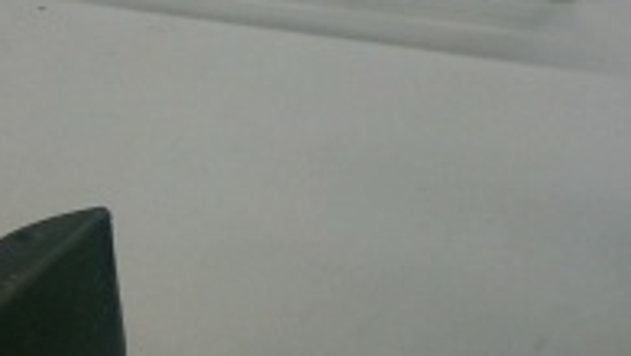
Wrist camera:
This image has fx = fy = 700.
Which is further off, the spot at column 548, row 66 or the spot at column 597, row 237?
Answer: Looks like the spot at column 548, row 66.
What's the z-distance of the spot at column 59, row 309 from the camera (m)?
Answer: Maybe 0.08 m.
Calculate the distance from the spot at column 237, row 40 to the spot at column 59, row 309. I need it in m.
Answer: About 0.16 m apart.
